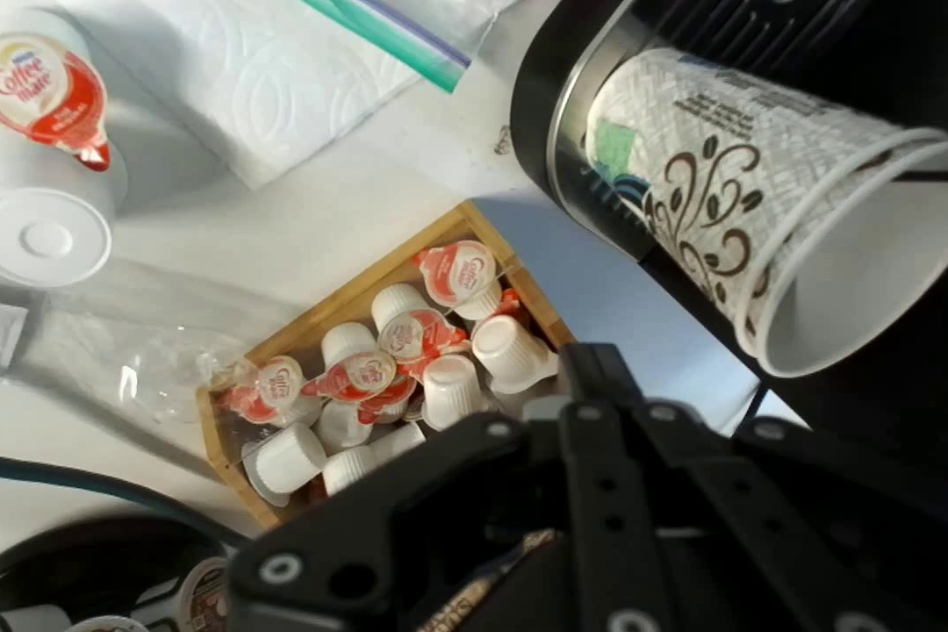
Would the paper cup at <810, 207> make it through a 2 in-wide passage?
no
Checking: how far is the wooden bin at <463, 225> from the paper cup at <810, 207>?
6.7 in
